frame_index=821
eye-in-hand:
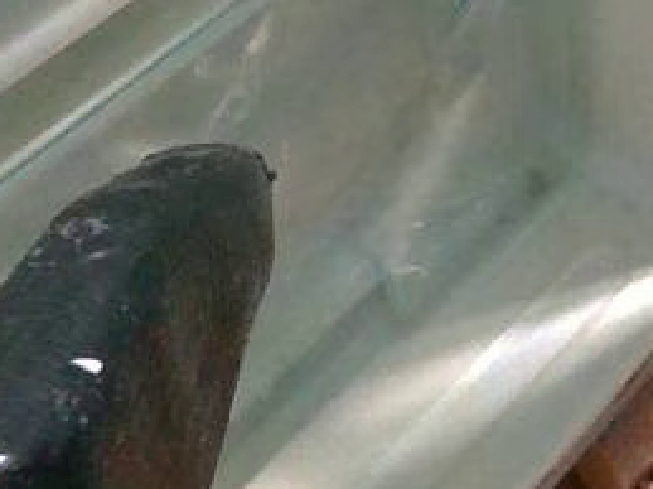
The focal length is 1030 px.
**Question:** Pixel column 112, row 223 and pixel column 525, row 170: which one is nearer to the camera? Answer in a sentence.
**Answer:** Pixel column 112, row 223 is the nearer one.

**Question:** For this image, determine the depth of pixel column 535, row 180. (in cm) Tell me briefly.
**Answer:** Depth: 48.1 centimeters.

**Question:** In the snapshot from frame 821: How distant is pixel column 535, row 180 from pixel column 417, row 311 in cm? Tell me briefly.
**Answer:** Roughly 8.5 centimeters.

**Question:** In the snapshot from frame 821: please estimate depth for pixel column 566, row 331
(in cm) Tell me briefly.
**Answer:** About 45.4 centimeters from the camera.

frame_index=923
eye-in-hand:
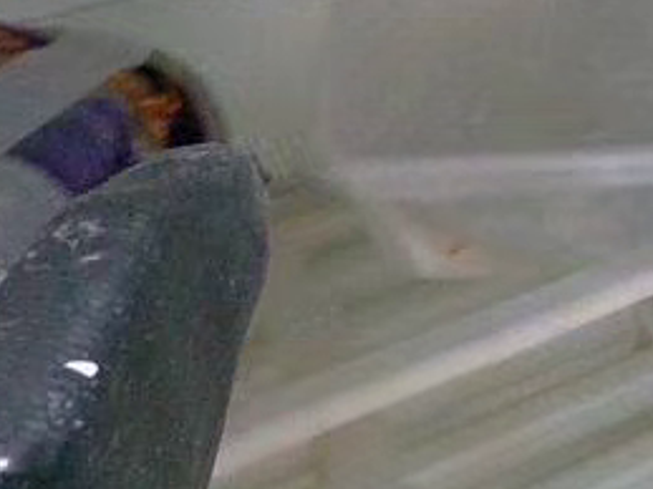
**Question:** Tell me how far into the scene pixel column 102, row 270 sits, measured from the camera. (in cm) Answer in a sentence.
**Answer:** It's roughly 7.4 centimeters from the lens.

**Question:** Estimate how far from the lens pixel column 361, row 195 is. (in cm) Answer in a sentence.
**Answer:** I'd estimate 24.3 centimeters.

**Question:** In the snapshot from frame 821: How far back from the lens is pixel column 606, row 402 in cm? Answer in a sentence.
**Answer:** Pixel column 606, row 402 sits about 43.9 centimeters away.

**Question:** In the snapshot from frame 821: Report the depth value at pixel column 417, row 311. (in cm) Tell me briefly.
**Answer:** Somewhere near 46.6 centimeters.

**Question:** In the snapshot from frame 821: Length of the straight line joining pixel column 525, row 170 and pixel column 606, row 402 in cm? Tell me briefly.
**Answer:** About 11.2 centimeters.

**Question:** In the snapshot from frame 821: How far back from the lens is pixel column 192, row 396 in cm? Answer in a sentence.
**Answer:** It's roughly 8.4 centimeters from the lens.

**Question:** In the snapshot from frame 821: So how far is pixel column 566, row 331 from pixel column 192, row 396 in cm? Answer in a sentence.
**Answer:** It comes to 38.9 centimeters.

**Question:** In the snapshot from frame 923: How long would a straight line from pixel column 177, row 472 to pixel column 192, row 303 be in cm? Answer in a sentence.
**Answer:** I'd say 1.3 centimeters.

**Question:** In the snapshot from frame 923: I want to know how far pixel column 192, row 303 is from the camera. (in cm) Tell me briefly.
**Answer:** 8.4 centimeters or so.

